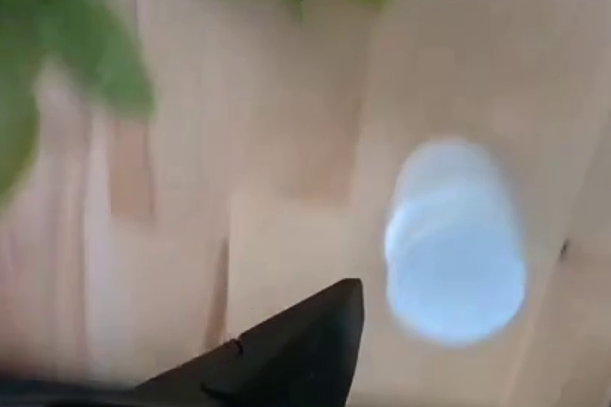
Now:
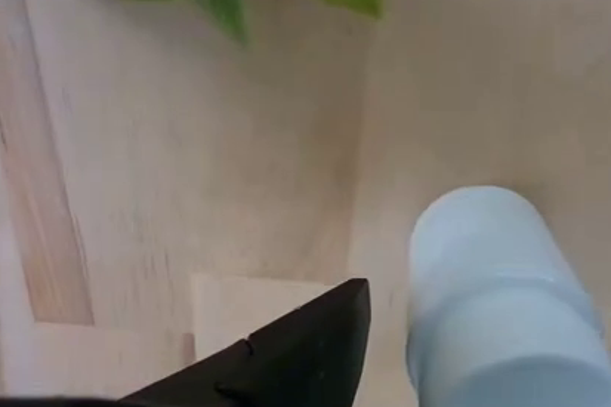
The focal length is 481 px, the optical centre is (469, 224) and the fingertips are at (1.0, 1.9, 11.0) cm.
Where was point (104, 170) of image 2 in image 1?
[178, 113]
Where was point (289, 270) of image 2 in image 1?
[306, 192]
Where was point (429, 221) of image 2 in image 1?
[412, 165]
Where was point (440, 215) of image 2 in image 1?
[419, 165]
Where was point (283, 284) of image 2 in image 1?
[302, 203]
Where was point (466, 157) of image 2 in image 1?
[442, 114]
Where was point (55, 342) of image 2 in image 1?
[128, 245]
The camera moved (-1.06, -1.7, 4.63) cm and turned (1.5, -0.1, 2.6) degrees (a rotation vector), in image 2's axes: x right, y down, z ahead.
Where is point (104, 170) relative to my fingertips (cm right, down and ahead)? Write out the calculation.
Same point in image 1: (178, 113)
Lens distortion: small
Without the rotation = (178, 113) rotated by (-1.5, 0.1, -2.6) degrees = (176, 139)
Shift in x = 176 − 104 = 72 px
Pixels from centre = 176 − 469 = -293 px
Depth = (focal length × move right − pixels from centre × move ahead) ÷ shift = (481 × (-1.06) − (-293) × 4.63) ÷ 72 = (-509.86 − (-1356.59)) ÷ 72 = 846.73 ÷ 72 = 11.8 cm
Right of the camera = (x − centre x) × depth ÷ focal length = (104 − 469) × 11.8 ÷ 481 = -9.0 cm
Down from the camera = (y − centre y) × depth ÷ focal length = (170 − 224) × 11.8 ÷ 481 = -1.3 cm
Offset = (right, down, depth) − fingertips = (-9.0, -1.3, 11.8) − (1.0, 1.9, 11.0) = (-10.0, -3.2, 0.8) cm
Between the fingers? no
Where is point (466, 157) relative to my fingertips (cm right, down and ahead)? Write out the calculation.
Same point in image 1: (442, 114)
Lens distortion: small
Without the rotation = (442, 114) rotated by (-1.5, 0.1, -2.6) degrees = (438, 128)
Shift in y = 128 − 157 = -29 px
Pixels from centre = 128 − 224 = -96 px
Depth = (focal length × move down − pixels from centre × move ahead) ÷ shift = (481 × (-1.7) − (-96) × 4.63) ÷ (-29) = (-817.7 − (-444.48)) ÷ (-29) = -373.22 ÷ (-29) = 12.9 cm
Right of the camera = (x − centre x) × depth ÷ focal length = (466 − 469) × 12.9 ÷ 481 = -0.1 cm
Down from the camera = (y − centre y) × depth ÷ focal length = (157 − 224) × 12.9 ÷ 481 = -1.8 cm
Offset = (right, down, depth) − fingertips = (-0.1, -1.8, 12.9) − (1.0, 1.9, 11.0) = (-1.1, -3.7, 1.9) cm
Between the fingers? no
